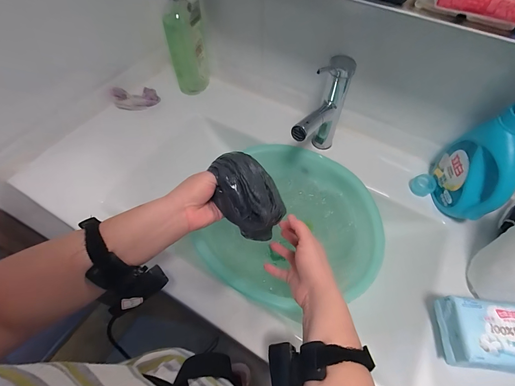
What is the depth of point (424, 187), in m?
0.556
